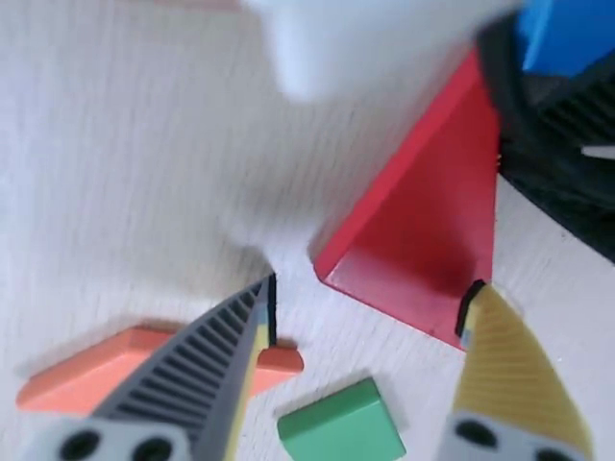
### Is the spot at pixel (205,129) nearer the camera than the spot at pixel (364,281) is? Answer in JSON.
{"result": true}

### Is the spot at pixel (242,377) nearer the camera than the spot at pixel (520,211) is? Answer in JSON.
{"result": true}

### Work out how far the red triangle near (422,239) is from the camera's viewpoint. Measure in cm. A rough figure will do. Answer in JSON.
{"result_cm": 11}

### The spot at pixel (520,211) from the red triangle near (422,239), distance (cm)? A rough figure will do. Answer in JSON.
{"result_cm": 3}

